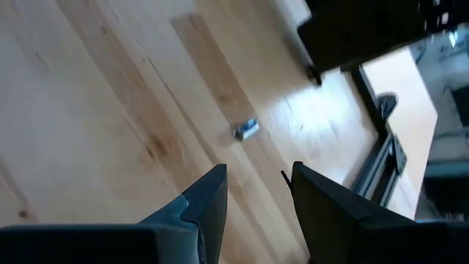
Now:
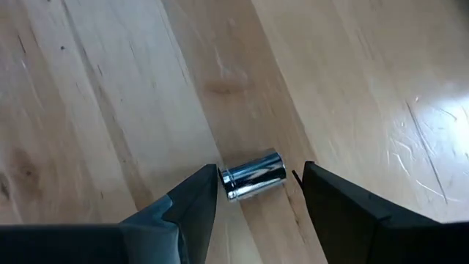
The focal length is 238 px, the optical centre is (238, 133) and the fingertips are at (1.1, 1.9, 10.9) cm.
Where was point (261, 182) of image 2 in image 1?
[254, 125]
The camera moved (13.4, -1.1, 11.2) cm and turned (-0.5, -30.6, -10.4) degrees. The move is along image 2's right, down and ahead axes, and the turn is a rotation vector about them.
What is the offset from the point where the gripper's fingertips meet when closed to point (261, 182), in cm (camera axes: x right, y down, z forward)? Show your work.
In image 1: (254, 125)
Lens distortion: small
Corrected for the turn = (254, 125) rotated by (0.5, 30.6, 10.4) degrees = (402, 138)
Disparity in x = 402 - 261 = 141 px
Pixels from centre = 402 - 238 = 164 px
Depth = (focal length × move right - pixels from centre × move ahead) / disparity = (238 × 13.4 - 164 × 11.2) / 141 = (3189.2 - 1836.8) / 141 = 1352.4 / 141 = 9.6 cm
Right of the camera = (x - centre x) × depth / focal length = (261 - 238) × 9.6 / 238 = 0.9 cm
Down from the camera = (y - centre y) × depth / focal length = (182 - 133) × 9.6 / 238 = 2.0 cm
Offset = (right, down, depth) - fingertips = (0.9, 2.0, 9.6) - (1.1, 1.9, 10.9) = (-0.2, 0.1, -1.3) cm
Would closing now pinch that exact spot? yes
